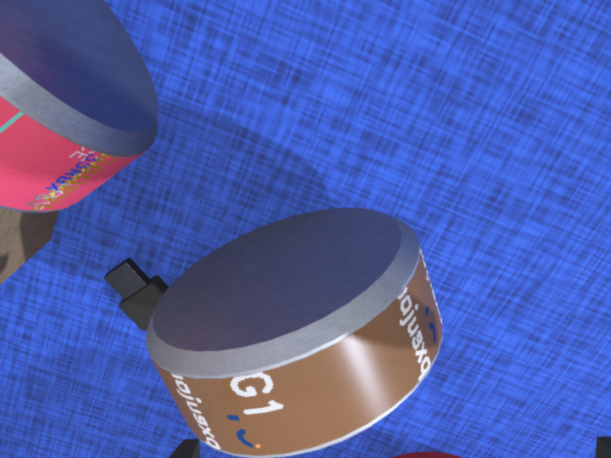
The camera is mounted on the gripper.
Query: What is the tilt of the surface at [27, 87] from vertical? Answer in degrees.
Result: Approx. 40 degrees.
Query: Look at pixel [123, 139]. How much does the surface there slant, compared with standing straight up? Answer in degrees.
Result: Approx. 16 degrees.
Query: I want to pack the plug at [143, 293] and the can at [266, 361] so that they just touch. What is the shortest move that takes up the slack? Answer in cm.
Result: Approx. 2.0 cm.
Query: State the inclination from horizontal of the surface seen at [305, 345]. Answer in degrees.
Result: Approx. 47 degrees.
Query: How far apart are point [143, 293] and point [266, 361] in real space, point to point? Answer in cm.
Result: Approx. 9.7 cm.
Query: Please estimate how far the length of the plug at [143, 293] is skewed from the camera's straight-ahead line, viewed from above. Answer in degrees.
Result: Approx. 39 degrees.
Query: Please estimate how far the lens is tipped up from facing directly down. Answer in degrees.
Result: Approx. 23 degrees.
